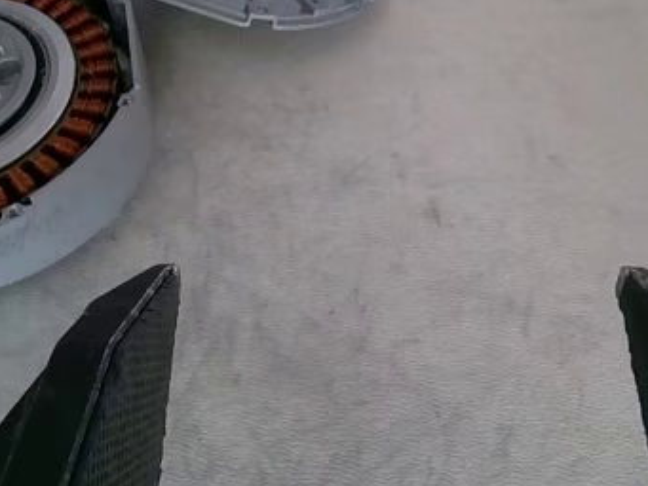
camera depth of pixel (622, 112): 21 centimeters
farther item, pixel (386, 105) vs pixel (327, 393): pixel (386, 105)
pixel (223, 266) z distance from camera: 17 centimeters
